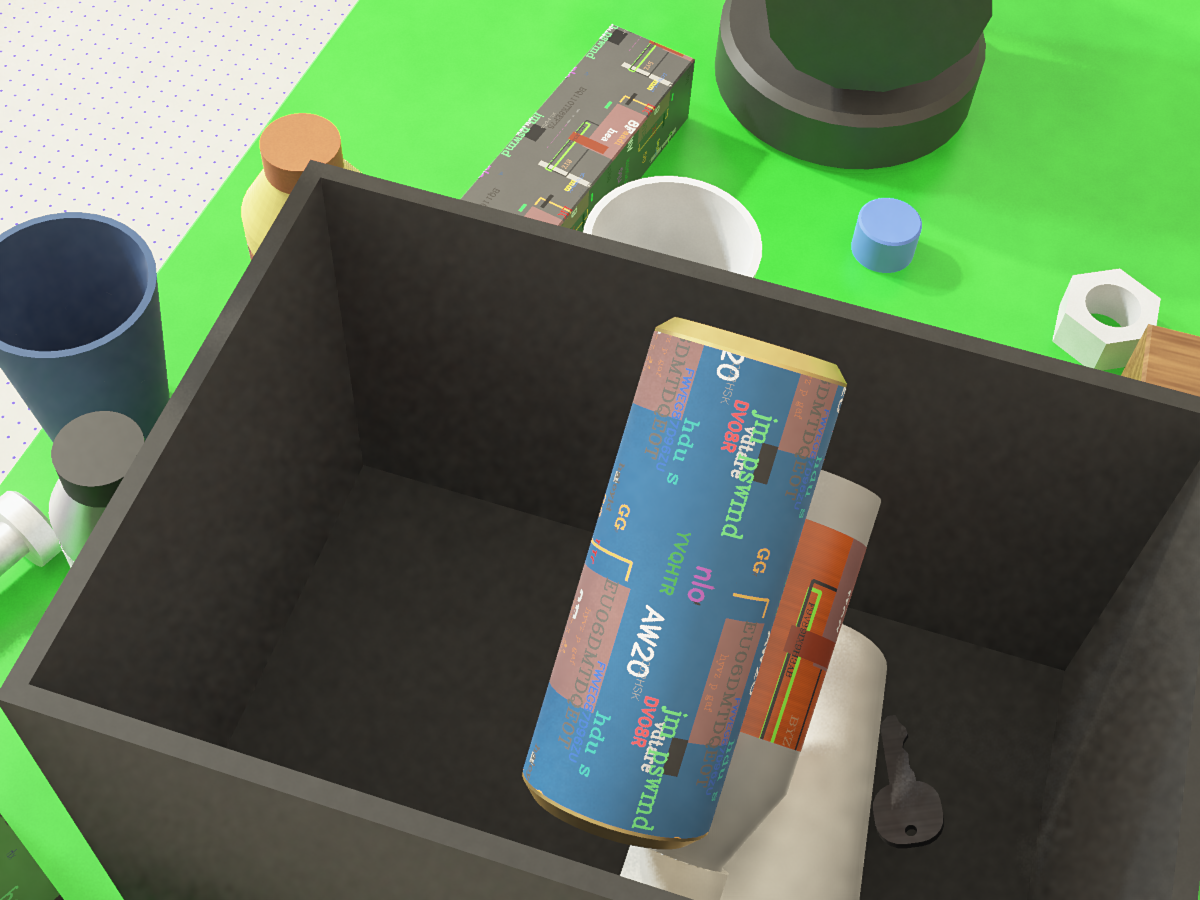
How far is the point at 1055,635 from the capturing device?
1.930ft

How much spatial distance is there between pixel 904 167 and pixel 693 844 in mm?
407

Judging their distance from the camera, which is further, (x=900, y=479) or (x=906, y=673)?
(x=906, y=673)

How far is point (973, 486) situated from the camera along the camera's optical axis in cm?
53.1

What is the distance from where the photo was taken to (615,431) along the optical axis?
0.570m

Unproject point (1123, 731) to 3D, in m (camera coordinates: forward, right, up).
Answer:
(0.484, 0.160, -0.086)

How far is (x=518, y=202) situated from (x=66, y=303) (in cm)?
19.0

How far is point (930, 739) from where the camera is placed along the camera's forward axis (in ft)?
1.928

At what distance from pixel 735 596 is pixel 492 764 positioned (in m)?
0.202

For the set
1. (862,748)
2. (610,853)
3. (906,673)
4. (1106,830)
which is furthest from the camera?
(906,673)

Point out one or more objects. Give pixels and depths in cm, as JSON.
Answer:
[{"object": "can", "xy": [681, 584], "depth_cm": 40.0}, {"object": "nut", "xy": [1112, 303], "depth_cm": 70.2}]

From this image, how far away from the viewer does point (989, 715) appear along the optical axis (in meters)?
0.594

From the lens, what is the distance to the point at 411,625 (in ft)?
1.986

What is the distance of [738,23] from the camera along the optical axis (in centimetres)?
75.6

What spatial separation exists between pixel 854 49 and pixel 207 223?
0.301 meters

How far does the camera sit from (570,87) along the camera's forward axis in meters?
0.722

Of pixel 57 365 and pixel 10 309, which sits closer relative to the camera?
pixel 57 365

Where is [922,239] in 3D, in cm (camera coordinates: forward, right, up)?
(73.1, 14.9, 9.7)
